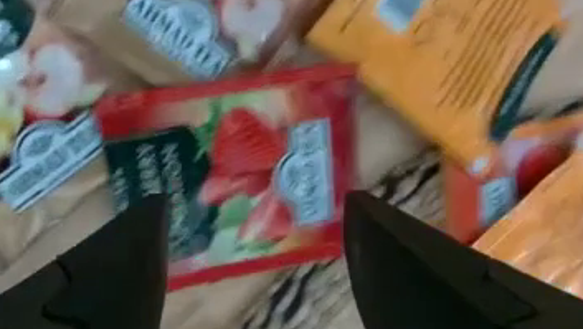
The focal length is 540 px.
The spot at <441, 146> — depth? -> approx. 0.180m
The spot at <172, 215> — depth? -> approx. 0.157m
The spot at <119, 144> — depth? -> approx. 0.146m
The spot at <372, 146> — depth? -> approx. 0.179m
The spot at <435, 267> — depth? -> approx. 0.077m
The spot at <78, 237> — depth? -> approx. 0.153m
